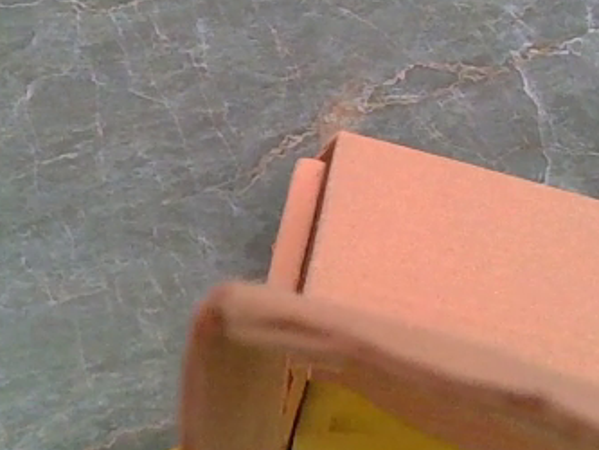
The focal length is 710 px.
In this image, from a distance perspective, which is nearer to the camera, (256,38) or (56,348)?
(56,348)

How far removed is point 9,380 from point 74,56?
0.081m

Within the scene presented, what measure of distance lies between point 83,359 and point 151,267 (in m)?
0.026

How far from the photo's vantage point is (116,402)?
0.158 metres

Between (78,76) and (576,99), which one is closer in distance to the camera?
(78,76)

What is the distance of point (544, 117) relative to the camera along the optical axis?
209mm

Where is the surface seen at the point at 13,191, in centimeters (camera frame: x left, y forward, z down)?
(6.8, 16.5, -0.8)

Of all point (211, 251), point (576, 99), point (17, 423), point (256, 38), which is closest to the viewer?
point (17, 423)

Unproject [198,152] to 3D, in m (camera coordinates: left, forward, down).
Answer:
(0.026, 0.179, -0.019)

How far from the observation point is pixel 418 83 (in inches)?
7.95

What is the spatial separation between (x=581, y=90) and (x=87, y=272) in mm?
154

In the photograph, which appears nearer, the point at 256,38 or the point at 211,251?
the point at 211,251

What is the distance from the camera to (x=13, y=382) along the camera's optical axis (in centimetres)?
15.3

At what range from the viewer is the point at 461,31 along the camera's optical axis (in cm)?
21.1

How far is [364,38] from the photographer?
0.202 metres

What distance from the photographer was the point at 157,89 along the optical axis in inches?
7.16

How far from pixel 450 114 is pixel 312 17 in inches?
1.90

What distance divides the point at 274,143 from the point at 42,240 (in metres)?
0.063

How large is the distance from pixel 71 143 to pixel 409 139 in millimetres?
89

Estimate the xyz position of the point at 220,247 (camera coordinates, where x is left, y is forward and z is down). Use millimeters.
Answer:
(19, 174, 5)

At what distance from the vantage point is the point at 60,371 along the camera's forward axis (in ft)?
0.514

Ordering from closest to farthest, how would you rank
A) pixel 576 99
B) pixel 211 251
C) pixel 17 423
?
pixel 17 423
pixel 211 251
pixel 576 99

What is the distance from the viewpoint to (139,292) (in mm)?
166
